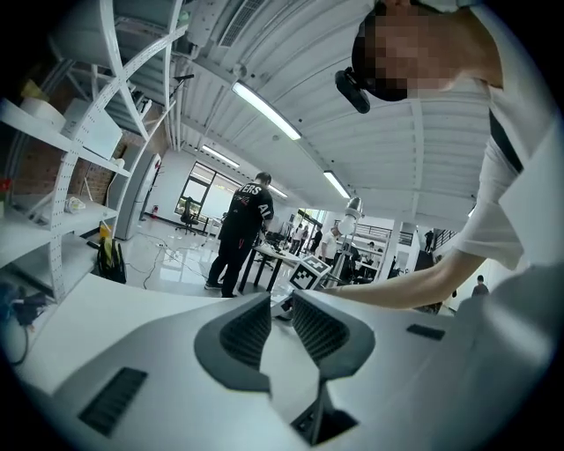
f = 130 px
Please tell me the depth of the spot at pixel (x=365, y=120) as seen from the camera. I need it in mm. 1464 millimetres.
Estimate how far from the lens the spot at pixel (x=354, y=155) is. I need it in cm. 227.2 centimetres.
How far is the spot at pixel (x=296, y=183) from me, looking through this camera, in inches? 179.0 inches.
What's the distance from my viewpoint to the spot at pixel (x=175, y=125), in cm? 228.6 centimetres.
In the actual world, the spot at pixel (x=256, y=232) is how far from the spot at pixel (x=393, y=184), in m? 3.260 metres.
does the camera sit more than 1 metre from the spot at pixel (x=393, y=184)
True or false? True.
